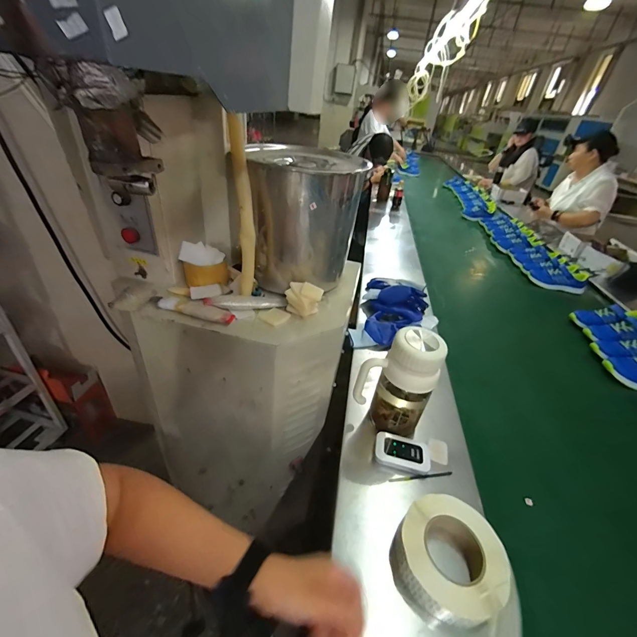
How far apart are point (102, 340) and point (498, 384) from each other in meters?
1.371

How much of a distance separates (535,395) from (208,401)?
0.756 metres

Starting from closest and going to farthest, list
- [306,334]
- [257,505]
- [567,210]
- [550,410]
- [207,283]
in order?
[306,334], [207,283], [550,410], [257,505], [567,210]

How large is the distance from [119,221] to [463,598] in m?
0.776

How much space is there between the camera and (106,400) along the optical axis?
48.12 inches

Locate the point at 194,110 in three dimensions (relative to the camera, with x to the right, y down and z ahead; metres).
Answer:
(-0.219, -0.367, 0.546)

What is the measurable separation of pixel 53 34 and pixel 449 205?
2745 millimetres

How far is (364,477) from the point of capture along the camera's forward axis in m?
0.657

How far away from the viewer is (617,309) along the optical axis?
103.7cm

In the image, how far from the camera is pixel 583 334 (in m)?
1.002

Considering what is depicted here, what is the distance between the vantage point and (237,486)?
2.619 ft

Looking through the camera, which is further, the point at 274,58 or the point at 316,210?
the point at 316,210

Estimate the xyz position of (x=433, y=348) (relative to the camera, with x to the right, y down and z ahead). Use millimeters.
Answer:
(190, 49, 512)

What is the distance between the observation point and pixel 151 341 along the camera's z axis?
0.585 metres

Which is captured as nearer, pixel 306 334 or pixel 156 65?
pixel 156 65

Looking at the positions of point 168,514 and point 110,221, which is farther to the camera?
point 110,221

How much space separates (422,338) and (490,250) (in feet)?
4.317

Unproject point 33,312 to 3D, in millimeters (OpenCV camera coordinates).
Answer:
(-1006, -22, 1095)

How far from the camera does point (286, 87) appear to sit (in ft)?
1.246

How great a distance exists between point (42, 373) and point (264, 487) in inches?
34.64

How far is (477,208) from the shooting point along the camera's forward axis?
81.78 inches

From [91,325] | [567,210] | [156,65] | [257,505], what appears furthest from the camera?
[567,210]

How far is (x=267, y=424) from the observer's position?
25.03 inches
